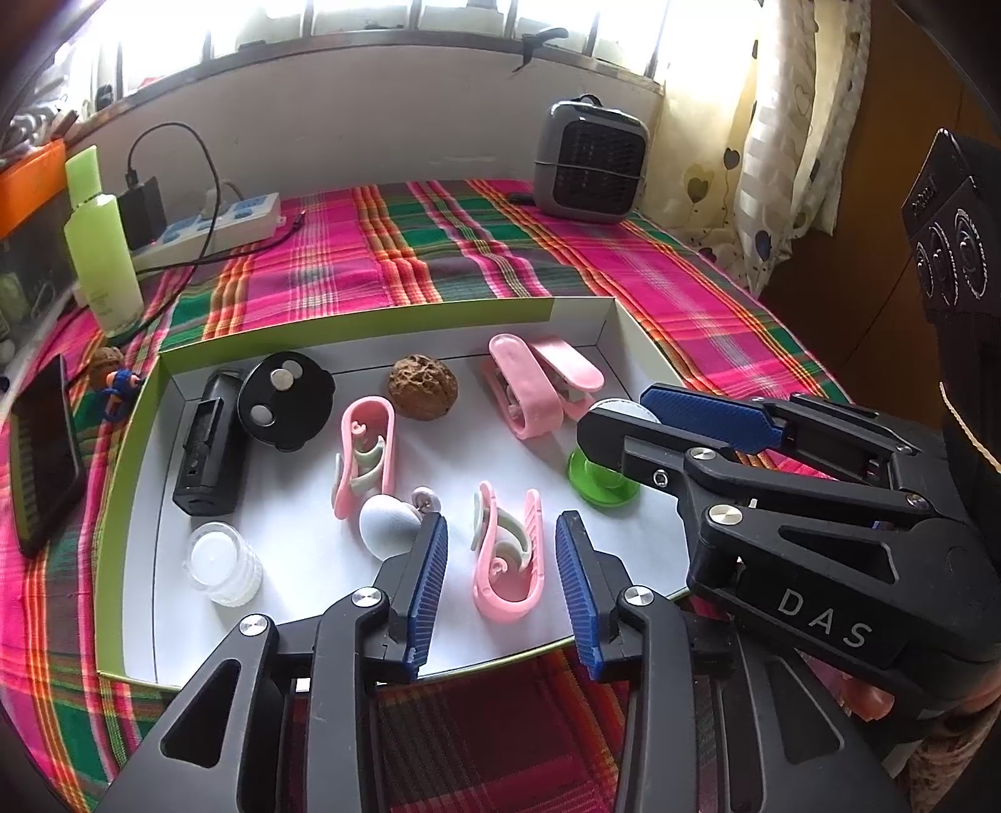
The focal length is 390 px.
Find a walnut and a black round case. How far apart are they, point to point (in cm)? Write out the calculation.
Walnut: at (423, 391), depth ≈ 15.2 cm
Black round case: at (285, 401), depth ≈ 14.4 cm
Gap across the image ≈ 5.9 cm
Depth gap = 15.2 − 14.4 = 0.8 cm
Total distance = √(gap across the image² + depth gap²) = √(5.9² + 0.8²) = 6.0 cm
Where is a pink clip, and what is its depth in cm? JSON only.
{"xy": [508, 557], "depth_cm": 12.2}
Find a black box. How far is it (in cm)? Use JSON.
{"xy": [210, 441], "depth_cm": 12.1}
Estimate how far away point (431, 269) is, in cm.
24.6
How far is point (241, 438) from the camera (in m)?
0.137
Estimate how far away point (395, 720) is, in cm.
9.4
